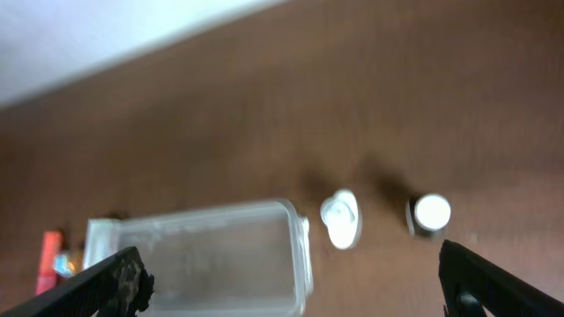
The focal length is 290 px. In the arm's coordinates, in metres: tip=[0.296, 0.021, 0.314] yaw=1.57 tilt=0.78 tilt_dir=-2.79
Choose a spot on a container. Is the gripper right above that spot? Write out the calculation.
Container: pixel (224, 254)
Going straight down, the gripper lands at: (357, 248)
Offset right in the image ≈ -0.205 m
Offset up in the image ≈ -0.010 m
Image right, in the arm's axes = (cos(yaw), sin(yaw)) = (cos(1.57), sin(1.57)) = (0.001, 1.000)
Image up, in the arm's axes = (-sin(yaw), cos(yaw)) = (-1.000, 0.001)
Move = offset right × image right + offset up × image up = -0.205 × (0.001, 1.000) + (-0.010) × (-1.000, 0.001) = (0.010, -0.205) m
New position = tip + move = (0.296, 0.021) + (0.010, -0.205) = (0.306, -0.184) m
Distance to move = √(0.010² + (-0.205)²) = 0.205 m
Lined up (within 0.02 m)? 0.205 ≥ 0.02, so no
